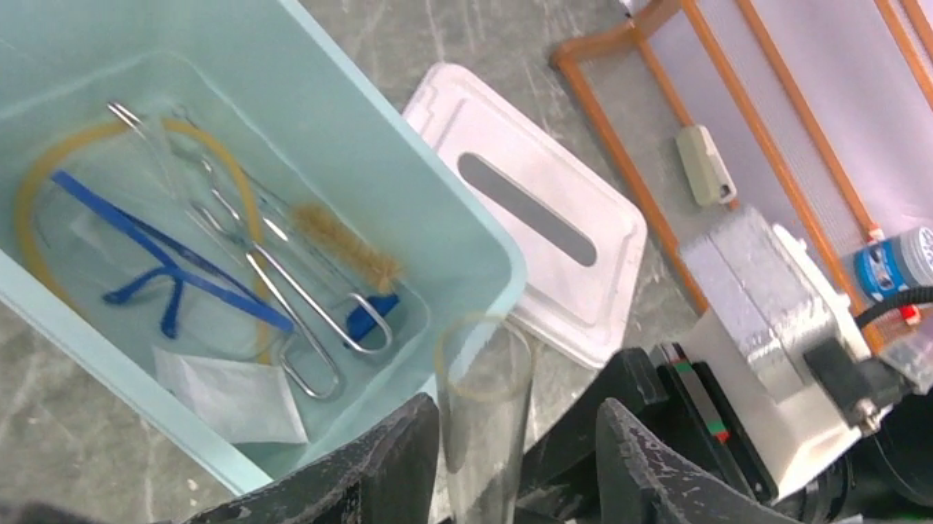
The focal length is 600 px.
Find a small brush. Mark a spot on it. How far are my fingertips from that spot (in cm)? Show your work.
Where the fingertips would meet: pixel (516, 403), depth ≈ 14.9 cm
Small brush: pixel (317, 220), depth ≈ 41.9 cm
Ahead = object depth − fingertip depth = 41.9 − 14.9 = 27.0 cm
Right of the fingertips ≈ -15.2 cm
Down from the fingertips ≈ -9.8 cm
Distance = √(ahead² + right² + down²) = √(27.0² + (-15.2)² + (-9.8)²) = 32.5 cm
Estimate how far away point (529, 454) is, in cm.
20.9
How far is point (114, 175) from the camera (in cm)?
38.6
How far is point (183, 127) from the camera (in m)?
0.420
